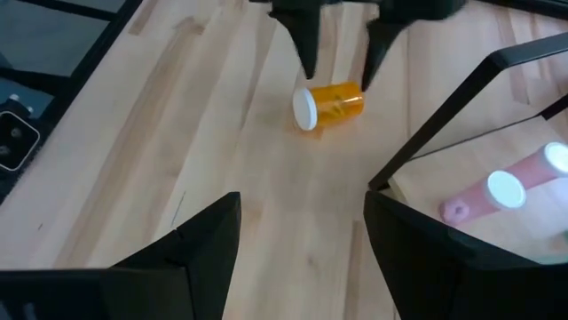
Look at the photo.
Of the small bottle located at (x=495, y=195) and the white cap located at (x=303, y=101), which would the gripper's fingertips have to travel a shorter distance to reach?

The small bottle.

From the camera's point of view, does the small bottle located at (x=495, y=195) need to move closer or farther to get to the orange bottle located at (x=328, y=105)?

Farther.

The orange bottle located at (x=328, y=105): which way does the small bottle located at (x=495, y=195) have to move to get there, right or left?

Left.

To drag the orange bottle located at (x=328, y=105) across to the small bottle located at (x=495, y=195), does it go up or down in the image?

Down.

